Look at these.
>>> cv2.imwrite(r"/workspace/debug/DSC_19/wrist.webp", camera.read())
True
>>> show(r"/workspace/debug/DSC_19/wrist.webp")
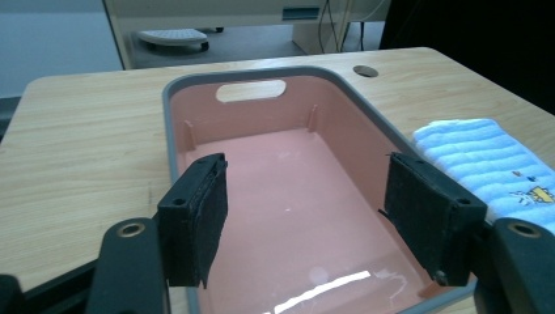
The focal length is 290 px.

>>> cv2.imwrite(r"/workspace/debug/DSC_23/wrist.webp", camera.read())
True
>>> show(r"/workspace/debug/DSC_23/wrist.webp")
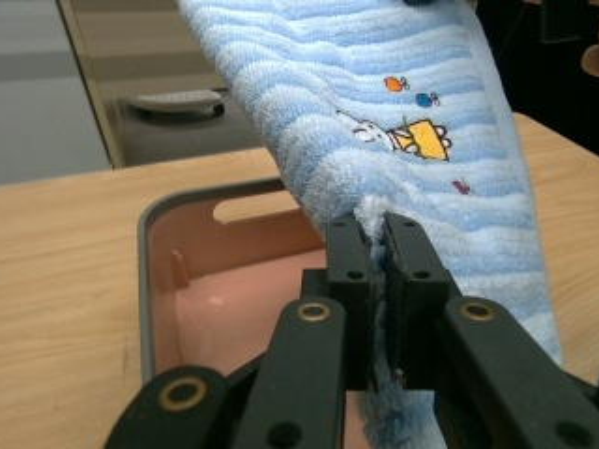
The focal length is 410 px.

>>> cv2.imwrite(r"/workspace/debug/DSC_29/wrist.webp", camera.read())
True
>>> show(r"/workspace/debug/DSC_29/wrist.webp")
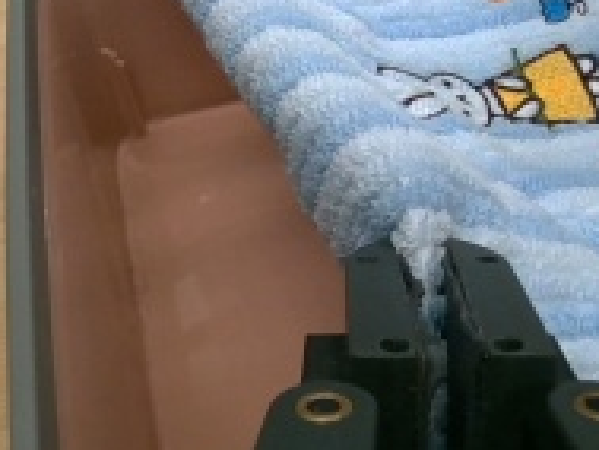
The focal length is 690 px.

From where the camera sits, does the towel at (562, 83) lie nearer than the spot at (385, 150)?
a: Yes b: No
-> b
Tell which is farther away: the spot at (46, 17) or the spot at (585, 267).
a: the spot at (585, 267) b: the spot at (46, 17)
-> b
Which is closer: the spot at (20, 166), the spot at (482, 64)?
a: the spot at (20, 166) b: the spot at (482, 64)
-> a
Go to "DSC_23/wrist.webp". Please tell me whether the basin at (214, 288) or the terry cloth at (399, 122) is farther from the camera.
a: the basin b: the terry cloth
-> a
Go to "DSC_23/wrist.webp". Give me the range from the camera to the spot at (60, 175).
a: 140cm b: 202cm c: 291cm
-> a
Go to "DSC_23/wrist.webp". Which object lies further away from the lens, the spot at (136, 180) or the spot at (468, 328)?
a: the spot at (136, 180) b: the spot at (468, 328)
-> a
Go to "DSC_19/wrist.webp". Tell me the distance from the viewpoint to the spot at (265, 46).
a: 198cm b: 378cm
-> a
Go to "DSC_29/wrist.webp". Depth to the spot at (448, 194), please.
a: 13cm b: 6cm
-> a
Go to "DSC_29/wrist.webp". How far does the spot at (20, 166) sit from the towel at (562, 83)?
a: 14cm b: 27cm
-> a
